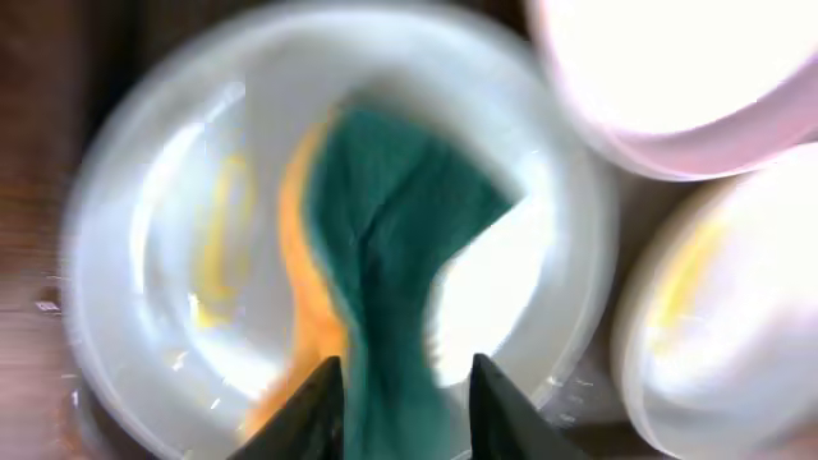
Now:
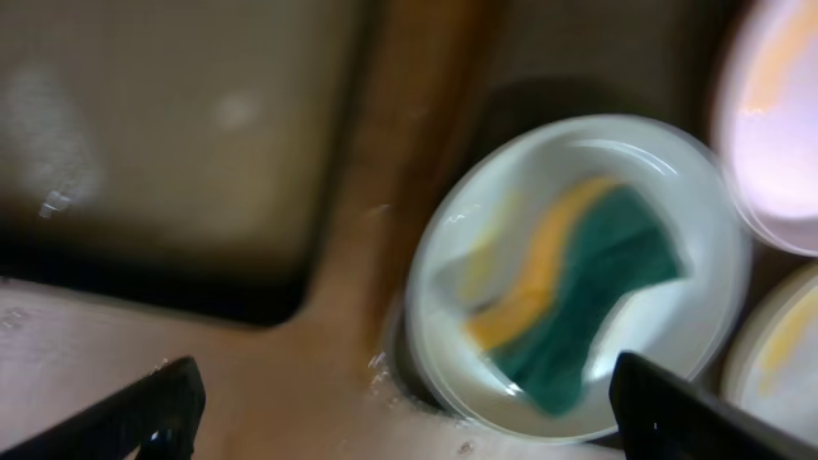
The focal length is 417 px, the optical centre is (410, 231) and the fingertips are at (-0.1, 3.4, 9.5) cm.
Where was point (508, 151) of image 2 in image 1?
[186, 73]
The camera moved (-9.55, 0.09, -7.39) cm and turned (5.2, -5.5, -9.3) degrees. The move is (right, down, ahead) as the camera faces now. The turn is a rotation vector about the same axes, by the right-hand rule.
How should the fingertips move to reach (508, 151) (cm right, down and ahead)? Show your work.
Same point in image 1: (186, 73)
Lens distortion: small
With the camera's turn undone = (186, 73) rotated by (-5.2, 5.5, 9.3) degrees = (264, 92)
Shift in x = 264 - 508 = -244 px
Pixels from centre = 264 - 410 = -146 px
Depth = (focal length * move right - pixels from centre * move ahead) / shift = (417 * (-9.55) - (-146) * (-7.39)) / (-244) = (-3982.35 - 1078.94) / (-244) = -5061.29 / (-244) = 20.7 cm
Right of the camera = (x - centre x) * depth / focal length = (508 - 410) * 20.7 / 417 = 4.9 cm
Down from the camera = (y - centre y) * depth / focal length = (151 - 231) * 20.7 / 417 = -4.0 cm
From the fingertips = (right, down, depth) - fingertips = (4.9, -4.0, 20.7) - (-0.1, 3.4, 9.5) = (5.0, -7.4, 11.2) cm
Would closing now pinch that exact spot? no
